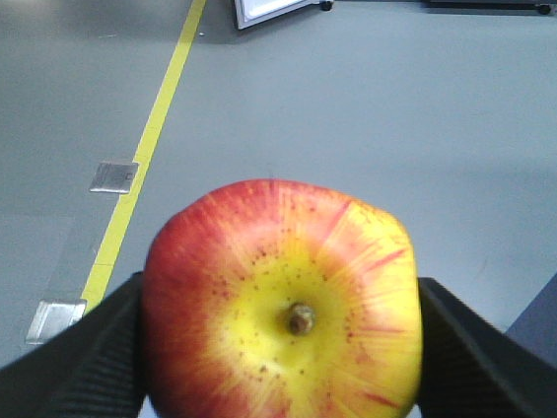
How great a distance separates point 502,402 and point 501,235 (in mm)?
1308

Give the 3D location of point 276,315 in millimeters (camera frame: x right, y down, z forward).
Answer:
(0, 23, 106)

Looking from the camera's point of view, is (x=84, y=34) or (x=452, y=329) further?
(x=84, y=34)

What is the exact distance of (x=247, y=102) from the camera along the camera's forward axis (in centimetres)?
160.2

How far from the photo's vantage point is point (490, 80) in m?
1.591

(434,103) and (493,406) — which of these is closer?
(493,406)

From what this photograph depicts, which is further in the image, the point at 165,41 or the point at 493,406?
the point at 165,41

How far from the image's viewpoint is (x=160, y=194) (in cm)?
140.2

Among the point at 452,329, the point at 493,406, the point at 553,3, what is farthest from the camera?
the point at 553,3

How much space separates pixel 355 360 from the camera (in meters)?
0.092

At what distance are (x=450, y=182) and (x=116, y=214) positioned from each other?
938 millimetres

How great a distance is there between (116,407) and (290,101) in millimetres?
1550

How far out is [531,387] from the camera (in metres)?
0.079

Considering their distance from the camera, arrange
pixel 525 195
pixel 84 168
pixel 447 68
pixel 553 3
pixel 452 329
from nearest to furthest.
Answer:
pixel 452 329 → pixel 525 195 → pixel 84 168 → pixel 447 68 → pixel 553 3

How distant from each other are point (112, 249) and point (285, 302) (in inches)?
50.41

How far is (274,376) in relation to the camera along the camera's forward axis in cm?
10.2

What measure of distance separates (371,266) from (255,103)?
5.043ft

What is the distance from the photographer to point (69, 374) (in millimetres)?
80

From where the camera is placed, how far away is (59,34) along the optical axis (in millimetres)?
1888

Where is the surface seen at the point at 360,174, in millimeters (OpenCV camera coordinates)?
(237, -101, 1399)

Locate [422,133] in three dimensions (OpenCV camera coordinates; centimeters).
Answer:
(44.1, -23.1, 147.6)

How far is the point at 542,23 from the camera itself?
174.8 cm

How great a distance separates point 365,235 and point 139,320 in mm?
53
